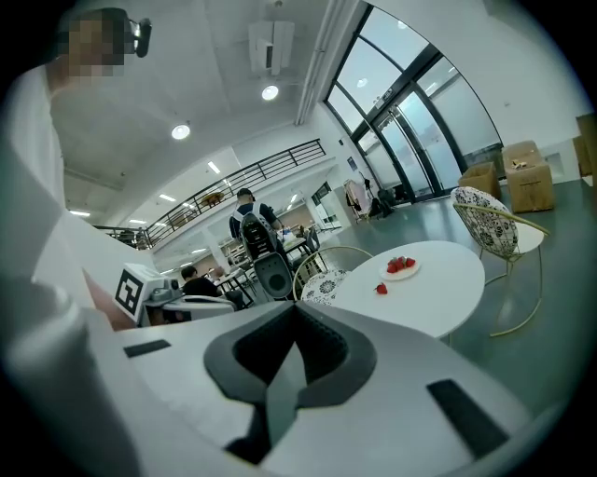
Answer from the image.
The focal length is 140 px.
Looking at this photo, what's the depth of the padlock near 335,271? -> no padlock in this image
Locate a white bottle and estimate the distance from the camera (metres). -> white bottle not visible
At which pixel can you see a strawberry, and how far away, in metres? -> 380,289, 0.39m
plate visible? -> yes
